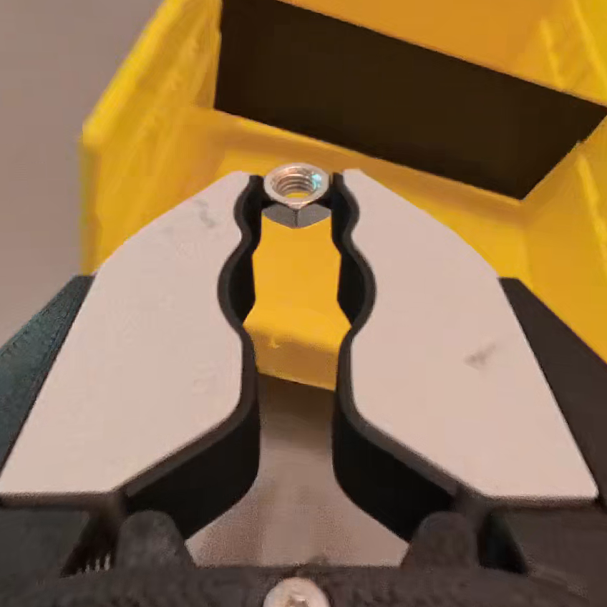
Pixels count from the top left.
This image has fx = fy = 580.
the spot at pixel 263,197 z-depth = 0.128m.
dist the spot at pixel 263,197 to the spot at pixel 12,391 = 0.069m.
the spot at pixel 230,512/the spot at pixel 248,421 closer to camera = The spot at pixel 248,421.
camera distance difference the spot at pixel 168,193 vs the spot at pixel 12,391 = 0.168m.
farther target (the spot at pixel 222,51, the spot at pixel 163,392) = The spot at pixel 222,51.
the spot at pixel 168,193–the spot at pixel 222,51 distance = 0.088m.
